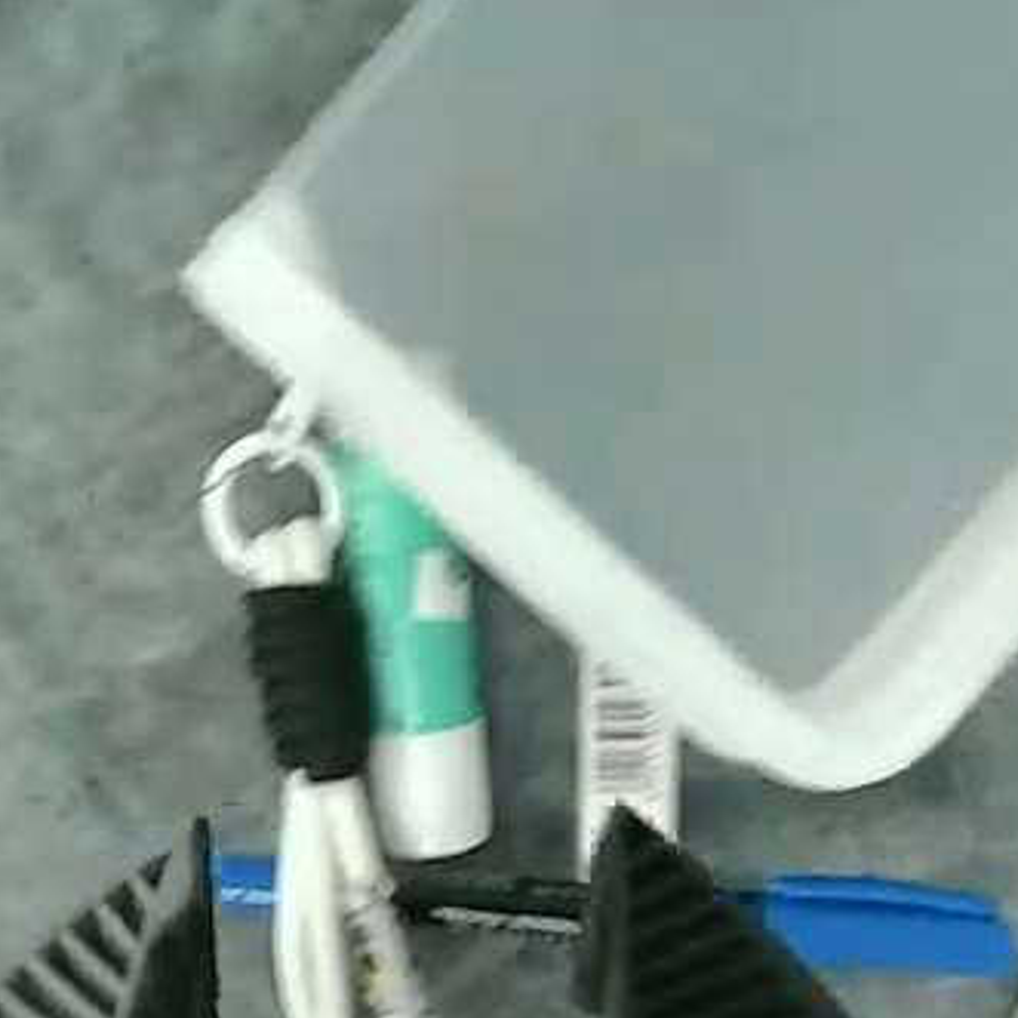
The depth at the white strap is 0.218 m.
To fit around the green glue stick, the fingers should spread 0.018 m.
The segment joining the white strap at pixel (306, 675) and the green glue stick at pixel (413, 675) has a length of 0.019 m.
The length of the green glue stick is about 0.062 m.
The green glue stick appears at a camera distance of 0.225 m.
